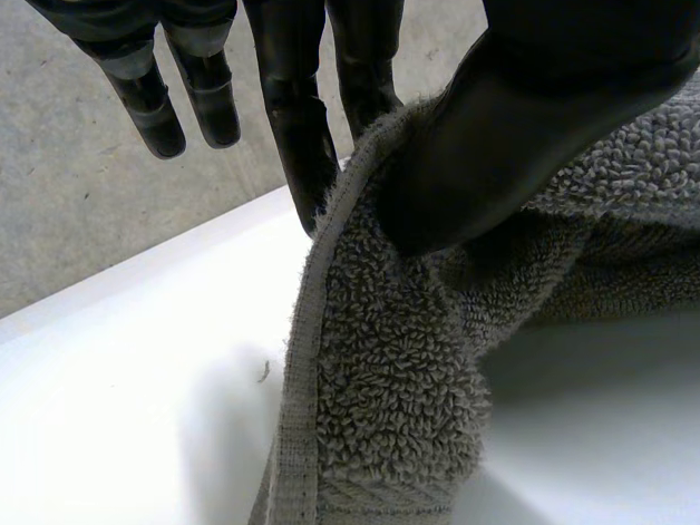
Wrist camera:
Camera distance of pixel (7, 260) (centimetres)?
around 55.7 centimetres
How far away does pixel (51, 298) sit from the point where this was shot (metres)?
around 0.565 metres
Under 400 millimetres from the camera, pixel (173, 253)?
nope
